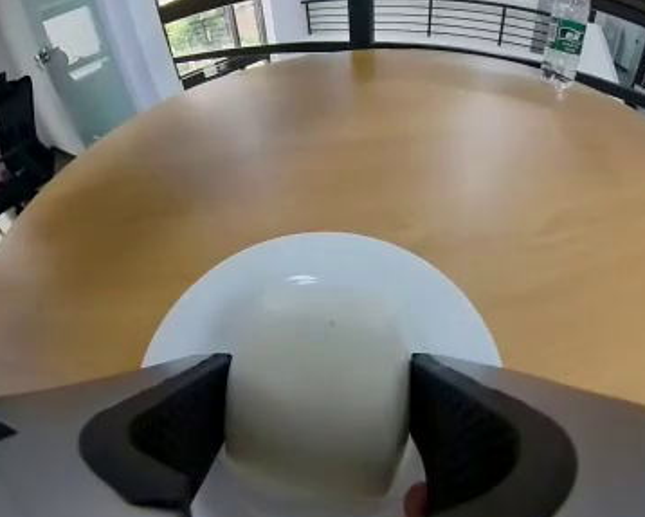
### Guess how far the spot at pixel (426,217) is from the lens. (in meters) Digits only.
0.180

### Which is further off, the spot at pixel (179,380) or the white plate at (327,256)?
white plate at (327,256)

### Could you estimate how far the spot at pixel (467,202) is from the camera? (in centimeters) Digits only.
18.5

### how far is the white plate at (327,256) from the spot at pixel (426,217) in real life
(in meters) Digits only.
0.081

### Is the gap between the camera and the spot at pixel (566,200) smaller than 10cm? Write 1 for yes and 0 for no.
0

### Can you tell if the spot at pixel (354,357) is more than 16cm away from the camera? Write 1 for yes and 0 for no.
0

